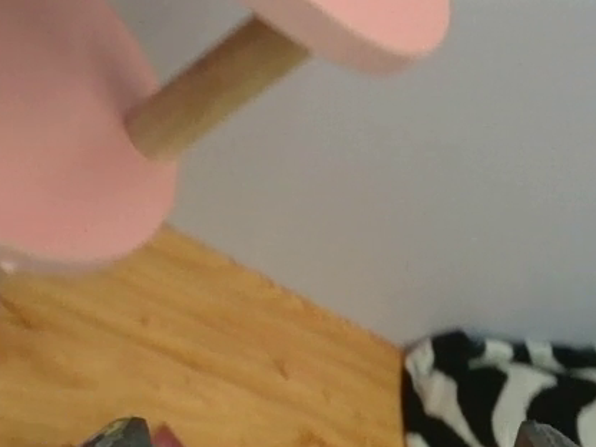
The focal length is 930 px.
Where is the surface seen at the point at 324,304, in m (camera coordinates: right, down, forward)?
(0.026, 0.078, 0.880)

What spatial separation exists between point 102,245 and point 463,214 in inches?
16.88

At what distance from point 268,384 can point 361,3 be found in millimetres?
502

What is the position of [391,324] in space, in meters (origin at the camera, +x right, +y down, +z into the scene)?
(0.094, 0.101, 0.919)

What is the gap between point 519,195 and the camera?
0.76 meters

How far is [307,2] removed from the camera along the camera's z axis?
11.22 inches

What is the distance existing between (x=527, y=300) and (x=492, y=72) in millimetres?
315

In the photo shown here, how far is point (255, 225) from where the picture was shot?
774 millimetres

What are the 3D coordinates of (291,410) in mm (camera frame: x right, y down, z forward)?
(-5, 158, 774)

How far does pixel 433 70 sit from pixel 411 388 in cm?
37.9

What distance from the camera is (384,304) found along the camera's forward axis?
88.8 cm

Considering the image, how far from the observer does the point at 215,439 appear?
69.2cm

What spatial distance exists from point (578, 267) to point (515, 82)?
265 millimetres

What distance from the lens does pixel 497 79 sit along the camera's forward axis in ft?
2.16

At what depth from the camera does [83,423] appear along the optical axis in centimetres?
60.7

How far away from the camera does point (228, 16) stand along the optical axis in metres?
0.60

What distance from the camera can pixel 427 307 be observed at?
0.90 m
